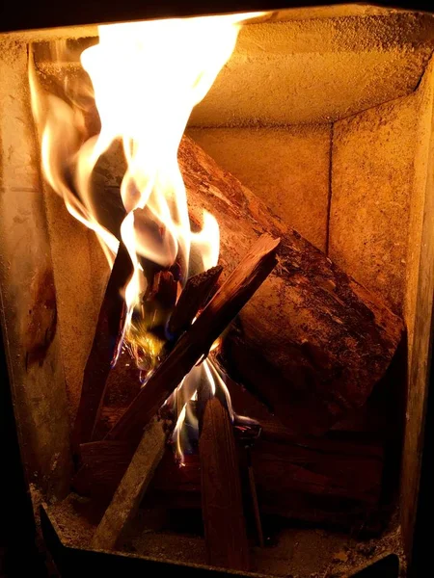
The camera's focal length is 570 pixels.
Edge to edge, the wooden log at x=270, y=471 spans 8 centimetres.
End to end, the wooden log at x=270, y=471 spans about 30 centimetres.
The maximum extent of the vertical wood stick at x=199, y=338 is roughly 22 centimetres.
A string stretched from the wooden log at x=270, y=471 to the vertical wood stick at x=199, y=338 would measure 17 centimetres.
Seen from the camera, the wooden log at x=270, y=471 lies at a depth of 57 centimetres.
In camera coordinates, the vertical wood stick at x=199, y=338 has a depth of 50 centimetres.
